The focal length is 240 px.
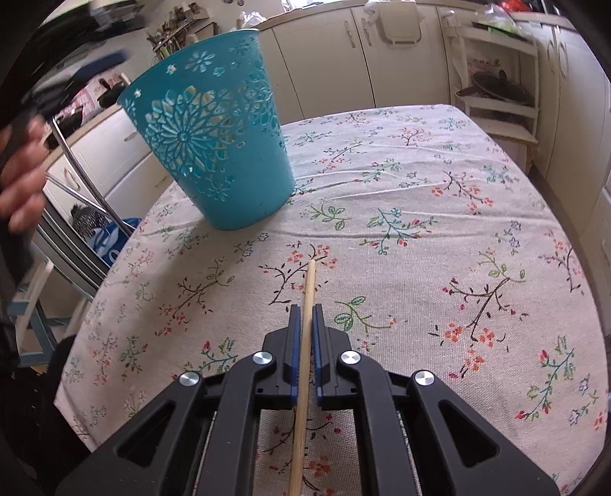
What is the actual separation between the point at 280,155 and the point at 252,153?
3.4 centimetres

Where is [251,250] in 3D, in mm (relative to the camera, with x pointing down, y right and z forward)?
(-4, -44, 186)

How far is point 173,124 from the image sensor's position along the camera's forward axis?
0.406ft

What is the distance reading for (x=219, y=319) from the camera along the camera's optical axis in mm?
149

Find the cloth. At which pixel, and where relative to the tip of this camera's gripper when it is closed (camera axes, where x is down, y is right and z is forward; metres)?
(420, 229), offset (-0.055, 0.078, 0.020)

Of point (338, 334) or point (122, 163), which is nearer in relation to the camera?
point (338, 334)

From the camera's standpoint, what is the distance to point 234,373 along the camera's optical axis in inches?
2.66

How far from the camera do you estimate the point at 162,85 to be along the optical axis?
99mm

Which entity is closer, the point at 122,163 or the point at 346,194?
the point at 346,194

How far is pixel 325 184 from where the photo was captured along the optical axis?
0.217m

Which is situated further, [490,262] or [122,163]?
[122,163]

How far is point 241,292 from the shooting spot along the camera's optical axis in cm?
16.0

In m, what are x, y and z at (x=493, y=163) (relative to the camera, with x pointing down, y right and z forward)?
(-0.093, 0.187, 0.167)

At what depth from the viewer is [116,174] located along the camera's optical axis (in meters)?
0.832

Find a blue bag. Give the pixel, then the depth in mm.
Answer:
(111,244), 539 mm

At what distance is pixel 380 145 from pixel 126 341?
1.082ft

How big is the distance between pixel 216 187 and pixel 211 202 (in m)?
0.018

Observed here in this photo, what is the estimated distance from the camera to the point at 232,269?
0.583 feet

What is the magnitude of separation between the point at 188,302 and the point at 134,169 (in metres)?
1.213
